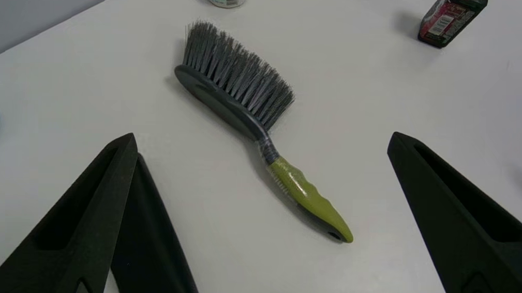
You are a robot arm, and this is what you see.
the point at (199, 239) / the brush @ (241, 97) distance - 6.4 inches
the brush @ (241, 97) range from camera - 14.9 inches
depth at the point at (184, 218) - 13.9 inches
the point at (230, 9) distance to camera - 18.6 inches
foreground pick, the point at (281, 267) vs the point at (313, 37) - the point at (281, 267)
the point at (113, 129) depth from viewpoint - 15.1 inches
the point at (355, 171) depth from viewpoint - 15.5 inches
